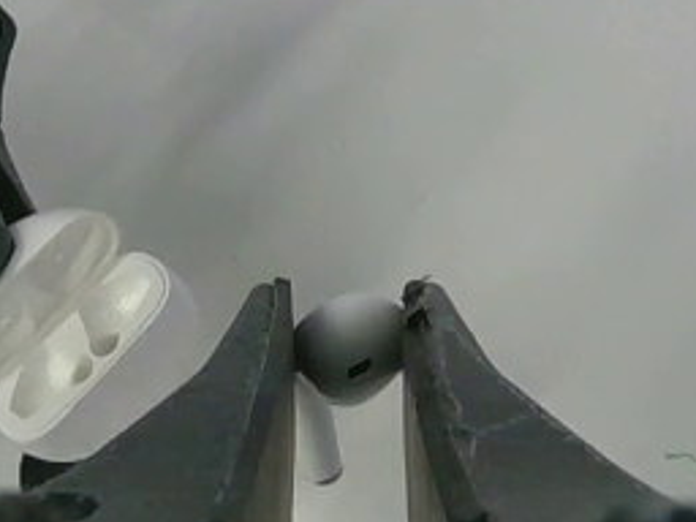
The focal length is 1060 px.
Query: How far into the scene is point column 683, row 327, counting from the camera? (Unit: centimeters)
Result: It's about 33 cm away.
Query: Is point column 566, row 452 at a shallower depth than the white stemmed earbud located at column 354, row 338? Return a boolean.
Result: True
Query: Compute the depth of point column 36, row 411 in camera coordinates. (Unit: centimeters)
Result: Around 22 cm.
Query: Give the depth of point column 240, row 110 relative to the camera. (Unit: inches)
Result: Depth: 16 in.
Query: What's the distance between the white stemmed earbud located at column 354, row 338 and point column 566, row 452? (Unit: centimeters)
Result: About 6 cm.
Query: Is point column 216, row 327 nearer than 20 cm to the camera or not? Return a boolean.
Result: False
